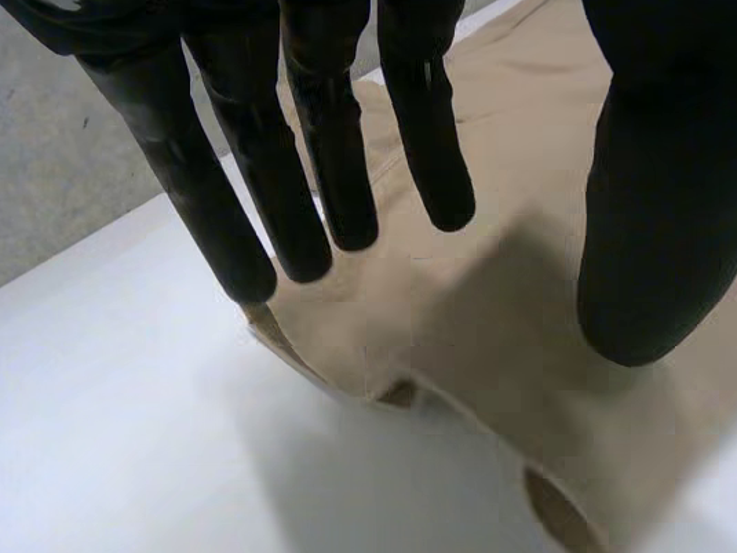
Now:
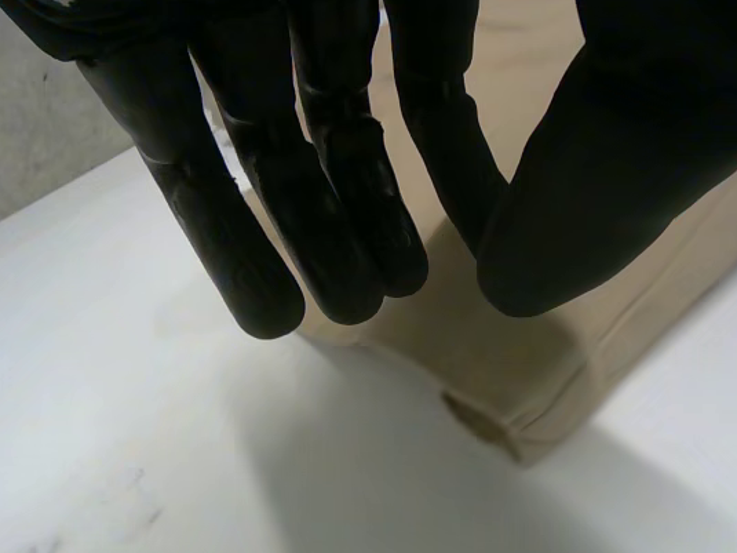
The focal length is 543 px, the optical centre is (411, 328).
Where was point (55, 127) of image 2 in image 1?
[93, 172]
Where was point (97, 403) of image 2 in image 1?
[138, 482]
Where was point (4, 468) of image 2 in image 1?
out of view
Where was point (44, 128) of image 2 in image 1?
[82, 173]
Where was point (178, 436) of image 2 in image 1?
[231, 530]
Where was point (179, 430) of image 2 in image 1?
[233, 523]
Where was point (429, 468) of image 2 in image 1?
out of view
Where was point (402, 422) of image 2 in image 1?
[502, 529]
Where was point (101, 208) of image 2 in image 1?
[138, 254]
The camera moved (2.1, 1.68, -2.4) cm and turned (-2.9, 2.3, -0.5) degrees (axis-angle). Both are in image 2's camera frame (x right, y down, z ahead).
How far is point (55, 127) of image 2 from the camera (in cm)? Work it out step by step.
In image 1: (93, 172)
Lens distortion: small
Corrected for the turn = (93, 172) rotated by (2.9, -2.3, 0.5) degrees = (59, 134)
Disparity in y = 134 - 127 = 7 px, too small to triangulate
Depth ≈ 59.9 cm
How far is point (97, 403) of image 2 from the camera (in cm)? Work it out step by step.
In image 1: (138, 482)
Lens distortion: small
Corrected for the turn = (138, 482) rotated by (2.9, -2.3, 0.5) degrees = (113, 453)
Disparity in y = 453 - 403 = 50 px
Pixels from centre = 453 - 328 = 125 px
Depth = (focal length * move down - pixels from centre * move ahead) / disparity = (543 * 1.68 - 125 * (-2.4)) / 50 = (912.24 - (-300)) / 50 = 1212.24 / 50 = 24.2 cm
